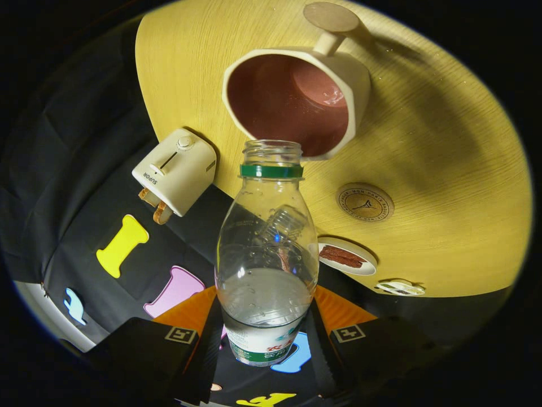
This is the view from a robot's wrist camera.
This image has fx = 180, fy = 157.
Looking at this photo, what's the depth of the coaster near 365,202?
27 cm.

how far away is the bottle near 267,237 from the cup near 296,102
15 cm.

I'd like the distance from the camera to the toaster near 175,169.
32 cm.

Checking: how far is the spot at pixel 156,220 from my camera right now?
38 cm.

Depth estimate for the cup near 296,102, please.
15 cm.

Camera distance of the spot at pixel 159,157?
32 cm.

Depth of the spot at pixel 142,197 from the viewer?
35 cm.

